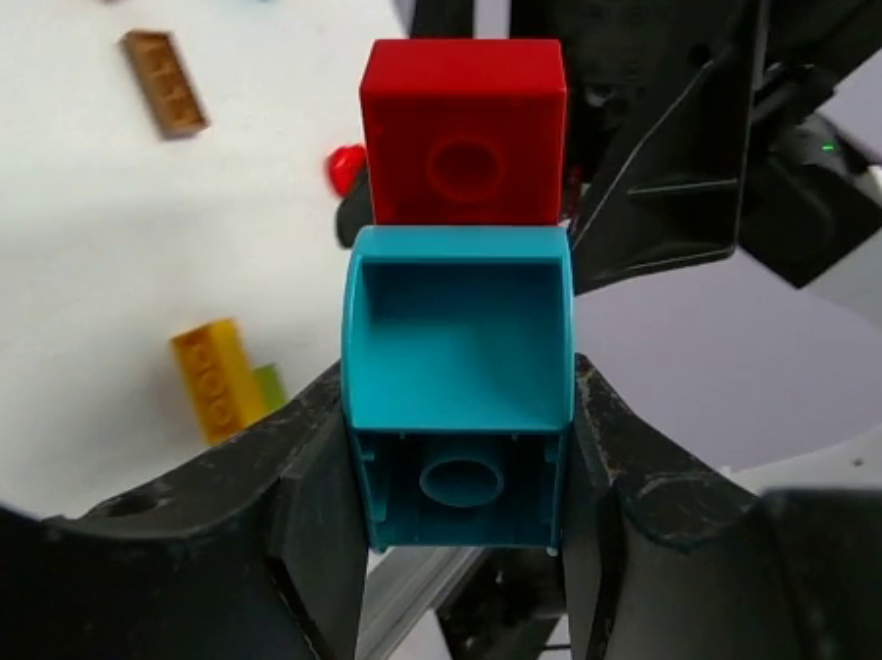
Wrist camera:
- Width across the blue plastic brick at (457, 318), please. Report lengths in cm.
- About 3.5 cm, judging by the image.
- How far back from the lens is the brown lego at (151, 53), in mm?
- Depth: 463 mm.
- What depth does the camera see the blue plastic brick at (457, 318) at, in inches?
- It's roughly 4.9 in from the lens.
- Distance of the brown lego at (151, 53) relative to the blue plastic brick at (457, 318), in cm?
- Best guess: 42.0 cm.
